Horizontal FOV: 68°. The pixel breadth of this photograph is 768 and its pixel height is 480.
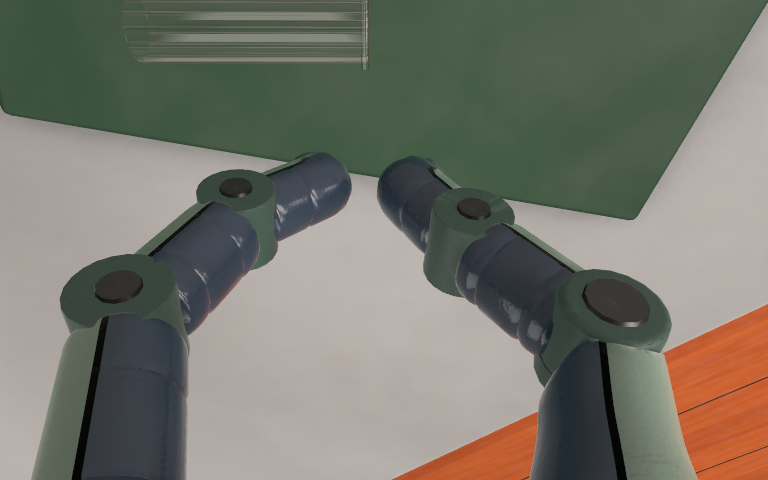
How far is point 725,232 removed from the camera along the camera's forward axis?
31.2 centimetres

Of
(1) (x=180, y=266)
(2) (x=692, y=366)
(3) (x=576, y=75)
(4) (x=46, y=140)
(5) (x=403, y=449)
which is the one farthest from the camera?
(2) (x=692, y=366)

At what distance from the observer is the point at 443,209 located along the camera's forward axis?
0.08 m

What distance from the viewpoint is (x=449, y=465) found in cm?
192.2

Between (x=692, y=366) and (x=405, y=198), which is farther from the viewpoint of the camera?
(x=692, y=366)

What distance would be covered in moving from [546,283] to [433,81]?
0.18m

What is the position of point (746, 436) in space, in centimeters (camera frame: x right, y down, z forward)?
(119.4, 64.7, 186.5)

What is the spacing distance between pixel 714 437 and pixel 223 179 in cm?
220.1

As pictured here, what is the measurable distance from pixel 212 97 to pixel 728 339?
170.2 centimetres

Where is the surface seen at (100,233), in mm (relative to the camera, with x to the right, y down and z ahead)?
(-150, -3, 300)

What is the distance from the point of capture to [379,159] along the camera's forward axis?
0.26 metres

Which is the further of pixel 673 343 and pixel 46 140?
pixel 673 343

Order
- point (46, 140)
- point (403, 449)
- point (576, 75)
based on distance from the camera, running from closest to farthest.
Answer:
point (576, 75)
point (46, 140)
point (403, 449)

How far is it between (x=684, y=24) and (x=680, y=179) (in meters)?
0.09

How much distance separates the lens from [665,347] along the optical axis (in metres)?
0.37

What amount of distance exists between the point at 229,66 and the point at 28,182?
130 mm

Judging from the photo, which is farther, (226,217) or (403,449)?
(403,449)

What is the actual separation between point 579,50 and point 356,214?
0.433 ft

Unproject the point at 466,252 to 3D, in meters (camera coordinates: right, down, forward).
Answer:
(0.011, 0.002, 0.074)

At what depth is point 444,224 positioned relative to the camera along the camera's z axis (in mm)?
75

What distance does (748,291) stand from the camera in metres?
0.34

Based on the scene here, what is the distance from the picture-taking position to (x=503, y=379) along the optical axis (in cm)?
38.8

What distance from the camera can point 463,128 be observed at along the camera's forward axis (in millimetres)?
251
